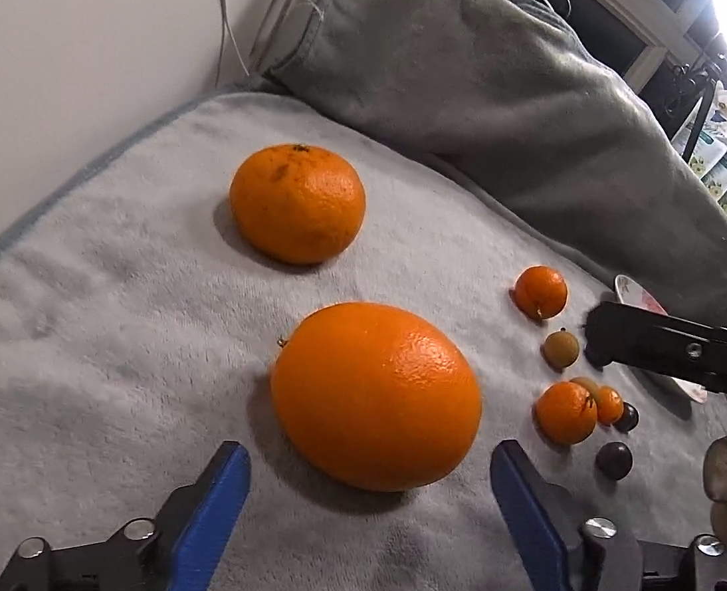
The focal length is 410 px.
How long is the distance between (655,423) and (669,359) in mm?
191

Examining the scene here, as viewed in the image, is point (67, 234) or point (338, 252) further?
point (338, 252)

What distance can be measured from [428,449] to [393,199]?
238mm

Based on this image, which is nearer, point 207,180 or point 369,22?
point 207,180

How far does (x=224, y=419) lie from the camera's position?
136 mm

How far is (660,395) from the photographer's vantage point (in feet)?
1.087

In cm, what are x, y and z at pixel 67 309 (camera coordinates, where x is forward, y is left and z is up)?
(13.3, 11.9, -0.2)

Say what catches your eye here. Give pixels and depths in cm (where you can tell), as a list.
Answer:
- tan fruit (561, 350): 26.0 cm
- folded grey blanket (486, 76): 34.4 cm
- white wall (14, 30)
- grey towel (68, 322): 13.0 cm
- white plate (638, 299)
- tiny orange fruit (610, 405): 24.5 cm

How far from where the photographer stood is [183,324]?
15.7 cm

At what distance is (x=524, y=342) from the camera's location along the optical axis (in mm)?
269

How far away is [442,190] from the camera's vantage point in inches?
15.08

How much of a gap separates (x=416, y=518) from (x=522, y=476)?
6.8cm

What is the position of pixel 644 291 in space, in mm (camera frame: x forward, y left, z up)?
(435, -359, 14)

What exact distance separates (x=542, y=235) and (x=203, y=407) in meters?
0.425

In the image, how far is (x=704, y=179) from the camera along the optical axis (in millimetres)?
515

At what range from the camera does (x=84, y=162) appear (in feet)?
0.642

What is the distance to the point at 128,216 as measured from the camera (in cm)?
18.2

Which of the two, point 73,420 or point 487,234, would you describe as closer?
point 73,420
